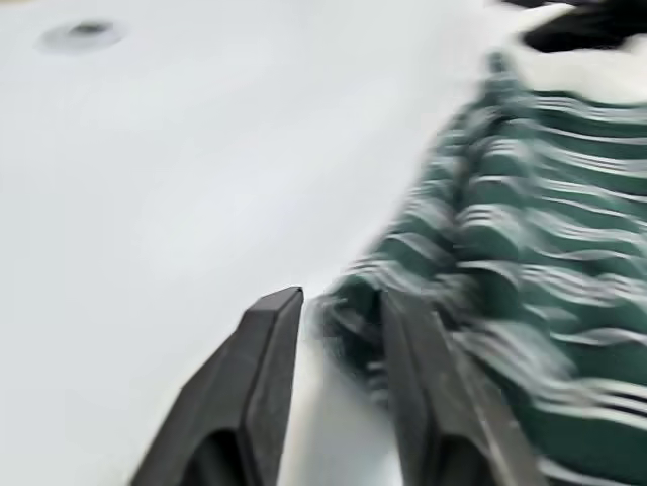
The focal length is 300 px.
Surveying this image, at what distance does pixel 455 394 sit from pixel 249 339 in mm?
41

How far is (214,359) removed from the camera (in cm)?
6.1

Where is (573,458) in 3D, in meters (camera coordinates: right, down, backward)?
(0.055, 0.044, -0.068)

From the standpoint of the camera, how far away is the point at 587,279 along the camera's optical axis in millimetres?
108

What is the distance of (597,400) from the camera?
72 millimetres

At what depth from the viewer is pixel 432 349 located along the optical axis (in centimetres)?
6.1

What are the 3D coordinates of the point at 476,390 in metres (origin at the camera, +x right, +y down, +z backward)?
(0.027, 0.023, -0.056)

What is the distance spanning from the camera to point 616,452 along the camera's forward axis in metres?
0.065

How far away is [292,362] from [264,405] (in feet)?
0.065

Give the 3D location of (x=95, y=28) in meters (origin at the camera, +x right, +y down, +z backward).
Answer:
(-0.198, -0.198, -0.255)

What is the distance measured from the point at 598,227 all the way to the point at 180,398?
165 mm

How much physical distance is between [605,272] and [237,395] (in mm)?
130

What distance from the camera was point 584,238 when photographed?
0.407 ft

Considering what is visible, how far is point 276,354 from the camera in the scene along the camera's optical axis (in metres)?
0.065

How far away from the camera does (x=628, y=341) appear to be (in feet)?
0.274

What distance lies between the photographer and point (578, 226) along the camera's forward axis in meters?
0.129
